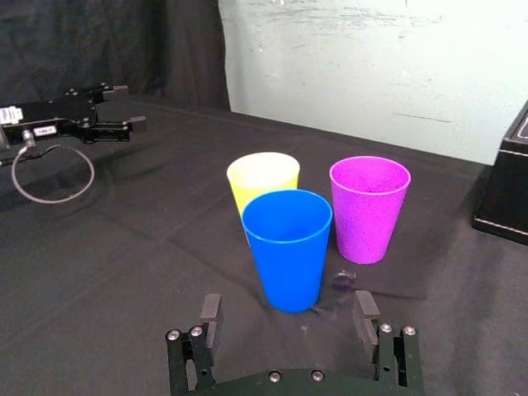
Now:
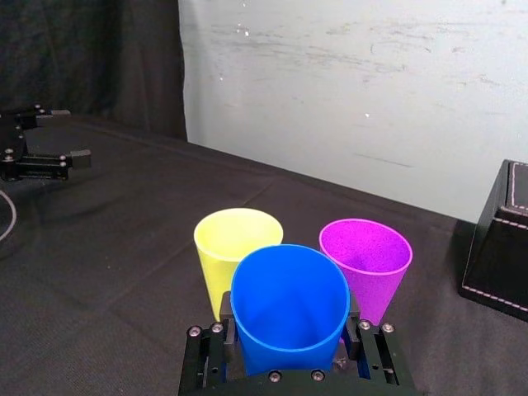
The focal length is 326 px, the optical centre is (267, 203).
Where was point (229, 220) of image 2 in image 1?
[258, 162]
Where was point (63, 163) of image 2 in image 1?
[125, 127]
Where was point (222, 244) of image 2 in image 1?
[253, 183]
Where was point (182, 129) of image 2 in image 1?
[226, 101]
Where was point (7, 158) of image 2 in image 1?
[85, 125]
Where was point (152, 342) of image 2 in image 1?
[200, 261]
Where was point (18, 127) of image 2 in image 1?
[90, 101]
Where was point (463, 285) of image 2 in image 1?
[475, 217]
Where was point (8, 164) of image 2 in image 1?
[86, 130]
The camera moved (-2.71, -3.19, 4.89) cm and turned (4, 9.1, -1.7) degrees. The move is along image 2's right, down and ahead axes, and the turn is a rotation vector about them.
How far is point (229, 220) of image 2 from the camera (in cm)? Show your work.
Match in image 1: (258, 162)
Lens distortion: small
With the camera's turn undone = (258, 162) rotated by (-4, -9.1, 1.7) degrees = (207, 183)
Shift in y = 183 − 220 = -37 px
Pixels from centre = 183 − 203 = -20 px
Depth = (focal length × move down − pixels from centre × move ahead) ÷ shift = (326 × (-3.19) − (-20) × 4.89) ÷ (-37) = (-1039.94 − (-97.8)) ÷ (-37) = -942.14 ÷ (-37) = 25.5 cm
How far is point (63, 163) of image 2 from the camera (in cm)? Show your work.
Match in image 1: (125, 127)
Lens distortion: small
With the camera's turn undone = (125, 127) rotated by (-4, -9.1, 1.7) degrees = (63, 140)
Shift in y = 140 − 163 = -23 px
Pixels from centre = 140 − 203 = -63 px
Depth = (focal length × move down − pixels from centre × move ahead) ÷ shift = (326 × (-3.19) − (-63) × 4.89) ÷ (-23) = (-1039.94 − (-308.07)) ÷ (-23) = -731.87 ÷ (-23) = 31.8 cm
